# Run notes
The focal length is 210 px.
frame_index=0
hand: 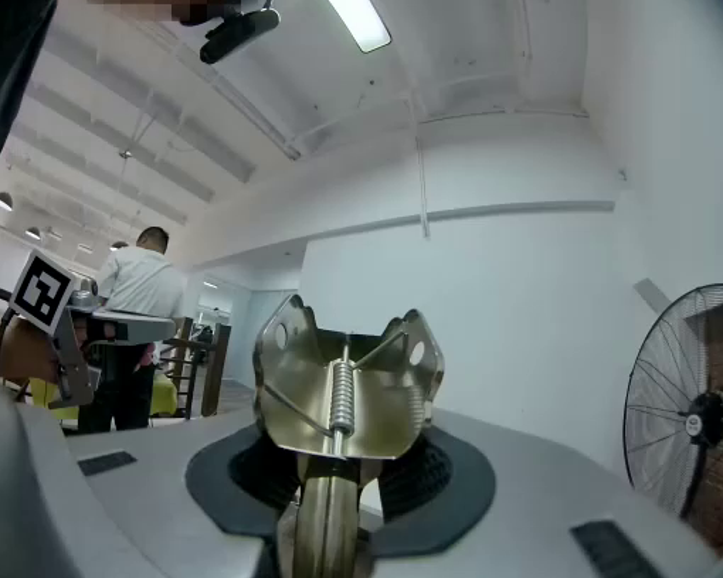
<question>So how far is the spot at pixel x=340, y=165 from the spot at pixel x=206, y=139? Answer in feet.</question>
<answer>7.3 ft</answer>
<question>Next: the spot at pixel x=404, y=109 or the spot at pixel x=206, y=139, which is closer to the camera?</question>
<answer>The spot at pixel x=404, y=109</answer>
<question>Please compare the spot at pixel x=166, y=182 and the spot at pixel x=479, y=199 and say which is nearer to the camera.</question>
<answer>The spot at pixel x=479, y=199</answer>
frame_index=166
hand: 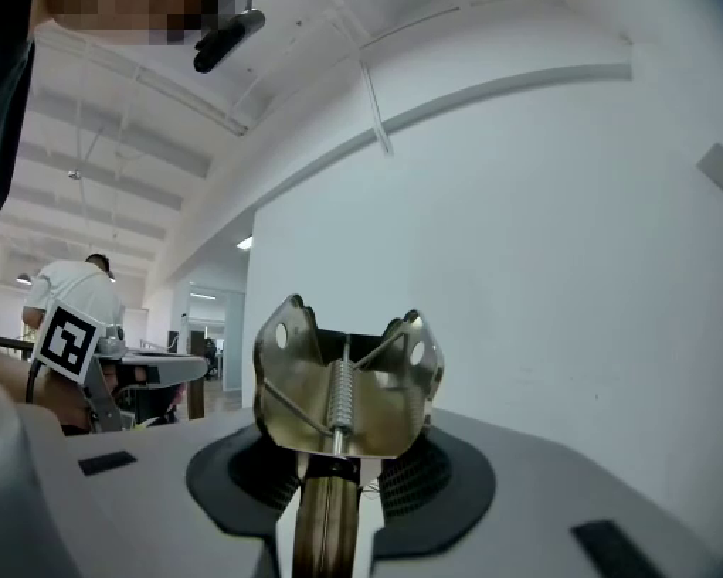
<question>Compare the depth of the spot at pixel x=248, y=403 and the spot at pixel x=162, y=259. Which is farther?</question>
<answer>The spot at pixel x=162, y=259</answer>
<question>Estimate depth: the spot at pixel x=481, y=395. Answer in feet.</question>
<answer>1.7 ft</answer>
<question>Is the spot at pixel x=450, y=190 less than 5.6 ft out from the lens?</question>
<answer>Yes</answer>
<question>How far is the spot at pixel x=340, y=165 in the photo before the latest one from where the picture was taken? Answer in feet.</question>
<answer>6.3 ft</answer>
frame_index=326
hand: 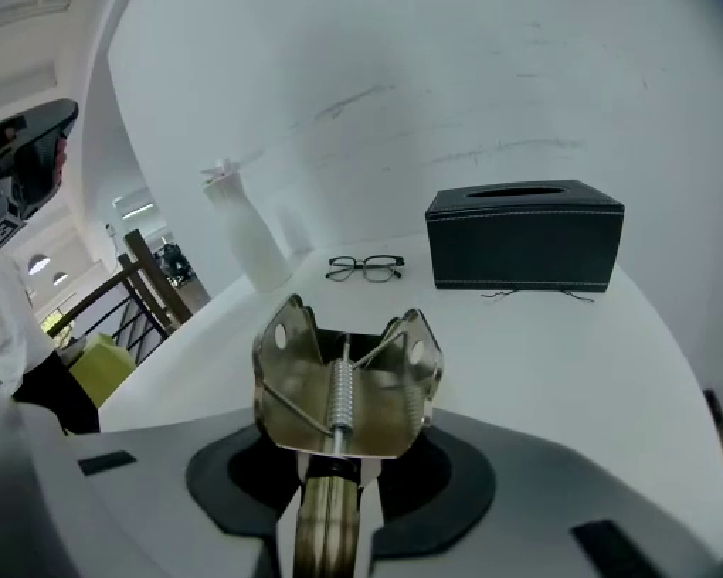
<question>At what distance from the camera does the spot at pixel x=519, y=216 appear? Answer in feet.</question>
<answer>0.5 ft</answer>
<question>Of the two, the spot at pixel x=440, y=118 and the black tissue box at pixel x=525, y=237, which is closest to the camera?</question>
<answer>The black tissue box at pixel x=525, y=237</answer>
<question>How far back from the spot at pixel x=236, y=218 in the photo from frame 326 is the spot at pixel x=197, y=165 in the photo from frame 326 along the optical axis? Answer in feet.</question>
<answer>0.6 ft</answer>
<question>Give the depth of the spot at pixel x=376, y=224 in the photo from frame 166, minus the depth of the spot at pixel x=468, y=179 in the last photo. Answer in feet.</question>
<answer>1.6 ft</answer>
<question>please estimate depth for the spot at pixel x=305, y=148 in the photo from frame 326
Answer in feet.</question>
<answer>1.3 ft</answer>
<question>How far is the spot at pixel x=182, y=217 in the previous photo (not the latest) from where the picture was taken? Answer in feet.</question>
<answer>9.9 ft</answer>
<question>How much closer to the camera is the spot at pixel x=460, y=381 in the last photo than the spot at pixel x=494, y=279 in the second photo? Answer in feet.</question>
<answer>1.4 ft</answer>
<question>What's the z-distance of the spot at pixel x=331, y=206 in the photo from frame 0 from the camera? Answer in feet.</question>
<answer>5.9 ft</answer>
